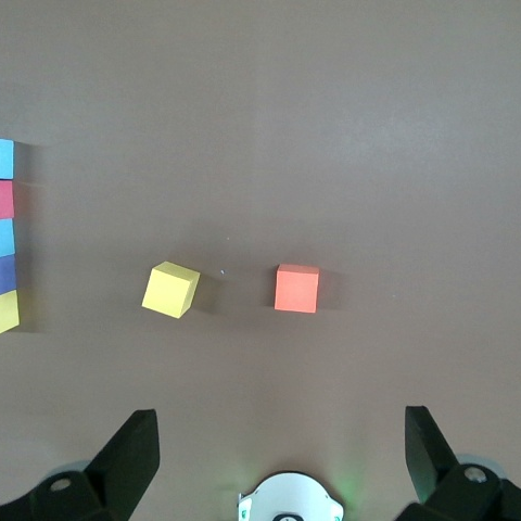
Q1. More than 4 centimeters wide: is that true of the yellow cube at column 173, row 282?
A1. yes

Q2. How far are the orange cube at column 296, row 281 and the yellow cube at column 173, row 282 from each other (cm)? Roughly is fine.
A2. about 18 centimeters

